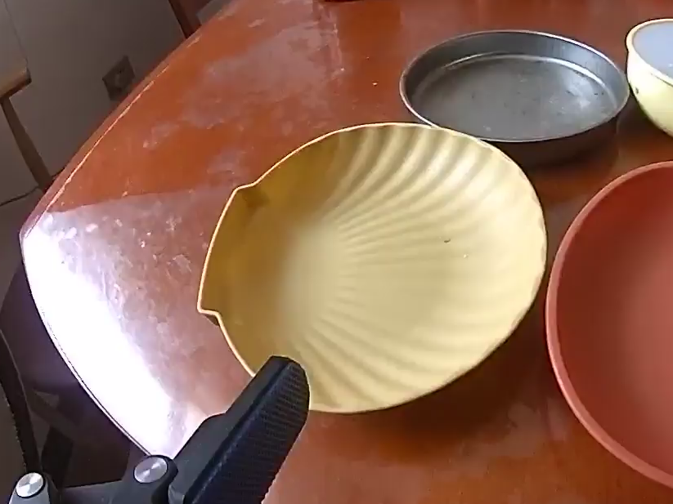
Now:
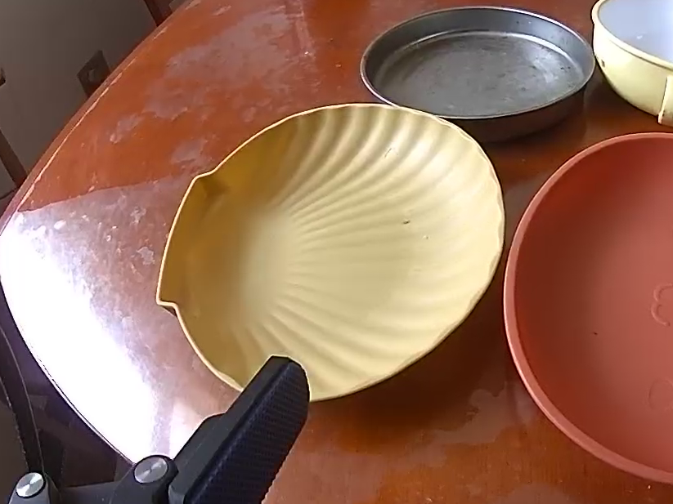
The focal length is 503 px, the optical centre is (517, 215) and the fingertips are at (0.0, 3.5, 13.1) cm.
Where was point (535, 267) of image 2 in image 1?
[574, 288]
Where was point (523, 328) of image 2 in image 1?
[565, 347]
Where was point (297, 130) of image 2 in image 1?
[338, 146]
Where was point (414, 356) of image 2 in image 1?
[458, 372]
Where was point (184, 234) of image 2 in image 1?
[225, 244]
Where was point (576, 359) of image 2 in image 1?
[614, 378]
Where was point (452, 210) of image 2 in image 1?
[494, 230]
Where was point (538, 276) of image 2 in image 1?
[578, 297]
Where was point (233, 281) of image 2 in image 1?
[275, 293]
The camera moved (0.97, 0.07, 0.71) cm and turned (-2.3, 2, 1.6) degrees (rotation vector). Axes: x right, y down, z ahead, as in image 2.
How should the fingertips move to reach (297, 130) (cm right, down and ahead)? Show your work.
Same point in image 1: (338, 146)
Lens distortion: too large to triangulate
Estimated depth ≈ 23.2 cm
Right of the camera ≈ -11.0 cm
Down from the camera ≈ -4.3 cm
From the fingertips = (right, down, depth) - fingertips = (-11.0, -4.3, 23.2) - (0.0, 3.5, 13.1) = (-11.0, -7.8, 10.1) cm
Between the fingers? no
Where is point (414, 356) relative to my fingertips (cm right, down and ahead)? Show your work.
Same point in image 1: (458, 372)
Lens distortion: too large to triangulate
Estimated depth ≈ 14.8 cm
Right of the camera ≈ -3.2 cm
Down from the camera ≈ 4.3 cm
From the fingertips = (right, down, depth) - fingertips = (-3.2, 4.3, 14.8) - (0.0, 3.5, 13.1) = (-3.2, 0.8, 1.7) cm
Between the fingers? maybe
